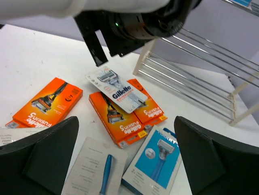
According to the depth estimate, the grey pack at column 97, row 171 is 0.36 m from the camera.
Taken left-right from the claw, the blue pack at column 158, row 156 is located 0.08 m right.
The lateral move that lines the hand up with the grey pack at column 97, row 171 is 0.07 m left.
